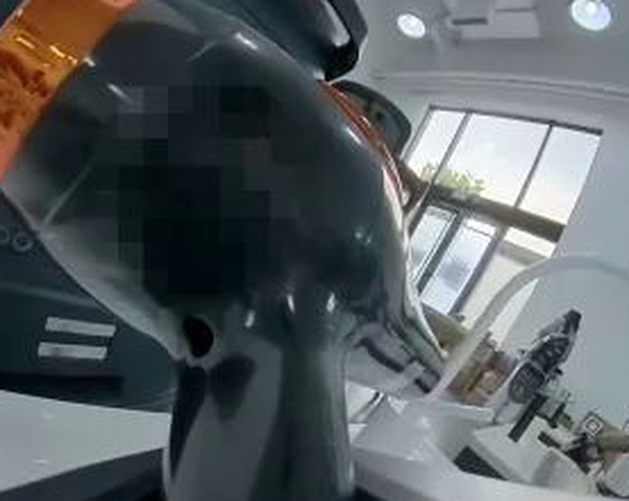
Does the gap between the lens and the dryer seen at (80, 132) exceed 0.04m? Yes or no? yes
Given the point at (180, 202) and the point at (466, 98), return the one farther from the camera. point at (466, 98)
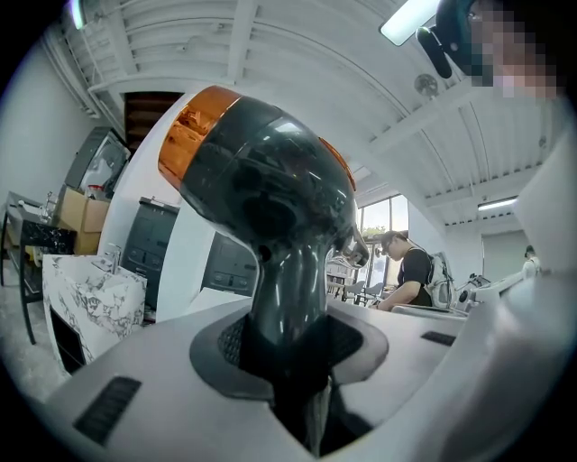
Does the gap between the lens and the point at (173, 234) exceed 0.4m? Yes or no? yes
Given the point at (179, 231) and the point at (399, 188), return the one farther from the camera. point at (399, 188)
